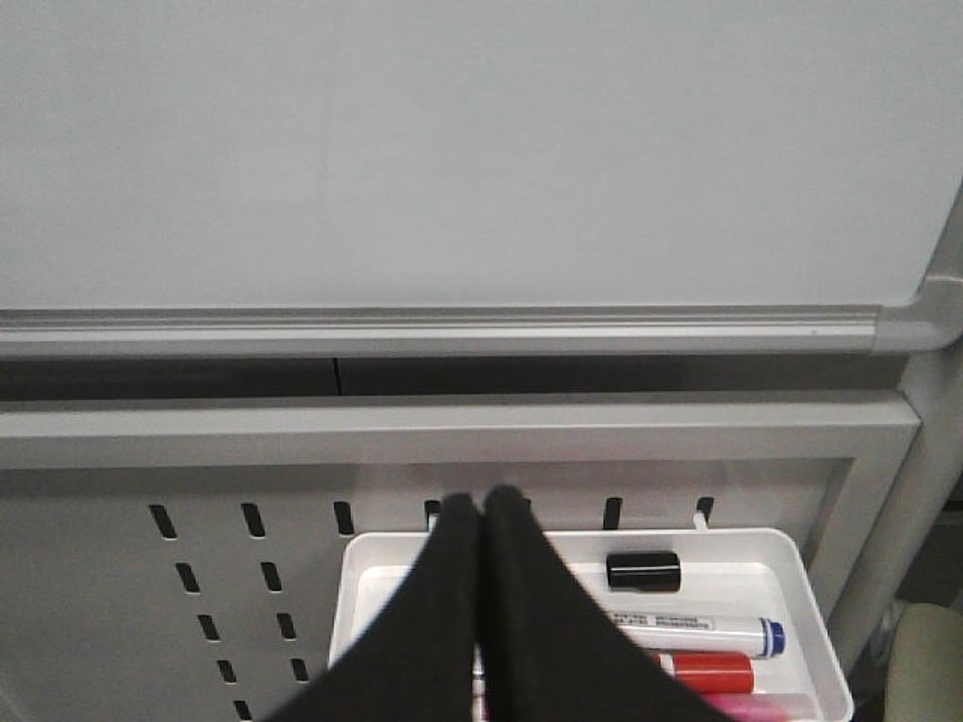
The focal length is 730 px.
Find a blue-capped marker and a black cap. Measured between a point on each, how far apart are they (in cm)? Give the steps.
Blue-capped marker: at (709, 629), depth ≈ 36.1 cm
Black cap: at (643, 570), depth ≈ 37.6 cm
Difference in the image plane ≈ 3.7 cm
Depth difference = 37.6 − 36.1 = 1.5 cm
Straight-line distance = √(difference in the image plane² + depth difference²) = √(3.7² + 1.5²) = 4.0 cm
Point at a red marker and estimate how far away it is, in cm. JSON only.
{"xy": [709, 671], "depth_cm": 34.4}
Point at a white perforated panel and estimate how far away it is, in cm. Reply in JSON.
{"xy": [121, 602], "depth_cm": 41.2}
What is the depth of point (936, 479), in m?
0.340
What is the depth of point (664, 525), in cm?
38.8
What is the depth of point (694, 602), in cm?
37.8
